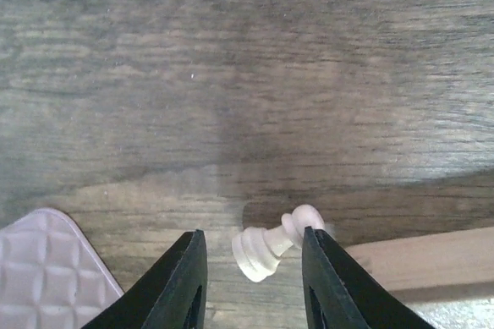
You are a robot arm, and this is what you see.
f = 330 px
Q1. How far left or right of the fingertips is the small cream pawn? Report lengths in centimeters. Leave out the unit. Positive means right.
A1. 0.1

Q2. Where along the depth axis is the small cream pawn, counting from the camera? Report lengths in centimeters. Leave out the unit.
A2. 10.6

